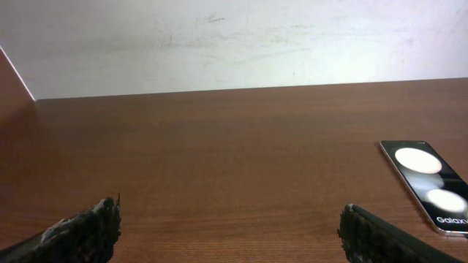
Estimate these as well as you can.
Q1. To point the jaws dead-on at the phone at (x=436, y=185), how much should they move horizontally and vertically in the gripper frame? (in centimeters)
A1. right by 26.5 cm, down by 12.7 cm

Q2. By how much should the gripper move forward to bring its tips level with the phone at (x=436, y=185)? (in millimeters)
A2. ~175 mm

